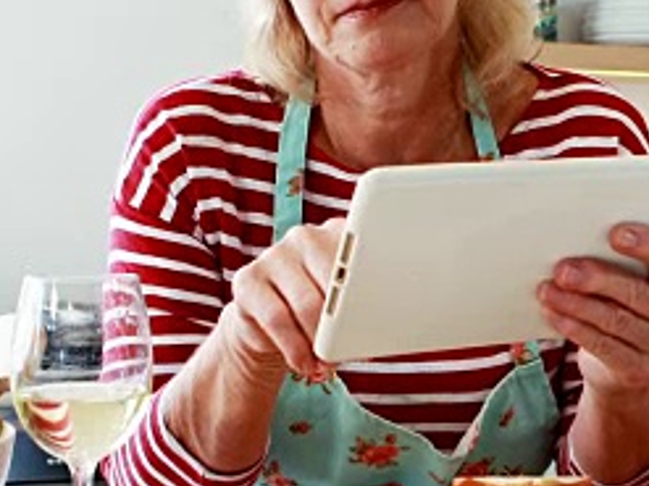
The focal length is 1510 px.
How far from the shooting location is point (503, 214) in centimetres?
97

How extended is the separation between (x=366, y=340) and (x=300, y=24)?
0.64 metres

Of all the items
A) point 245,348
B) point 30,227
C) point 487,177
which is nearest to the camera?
point 487,177

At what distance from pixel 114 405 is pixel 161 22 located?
7.02 ft

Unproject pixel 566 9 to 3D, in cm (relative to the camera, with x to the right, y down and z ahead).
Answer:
(54, -52, 334)

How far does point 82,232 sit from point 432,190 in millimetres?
2169

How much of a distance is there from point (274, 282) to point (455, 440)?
504mm

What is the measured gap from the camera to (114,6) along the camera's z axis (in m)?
3.06

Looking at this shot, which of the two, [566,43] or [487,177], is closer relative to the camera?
[487,177]

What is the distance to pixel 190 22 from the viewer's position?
3101 mm

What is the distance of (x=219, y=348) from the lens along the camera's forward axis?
1.23 metres

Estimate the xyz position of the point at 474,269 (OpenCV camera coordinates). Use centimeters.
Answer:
(10, 2, 103)

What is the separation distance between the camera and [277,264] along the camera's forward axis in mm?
1084

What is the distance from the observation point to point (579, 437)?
136cm

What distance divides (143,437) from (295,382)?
192 millimetres

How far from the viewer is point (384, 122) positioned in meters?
1.58

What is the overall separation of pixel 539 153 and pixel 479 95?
0.09m

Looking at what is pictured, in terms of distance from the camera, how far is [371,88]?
5.07ft

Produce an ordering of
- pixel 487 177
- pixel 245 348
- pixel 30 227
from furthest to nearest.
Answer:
pixel 30 227 → pixel 245 348 → pixel 487 177

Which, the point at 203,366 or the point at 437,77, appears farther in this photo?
the point at 437,77

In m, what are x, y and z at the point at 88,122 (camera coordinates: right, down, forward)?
(-0.46, -0.24, 3.04)

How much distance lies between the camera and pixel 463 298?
41.4 inches

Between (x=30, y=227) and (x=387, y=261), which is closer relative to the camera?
(x=387, y=261)
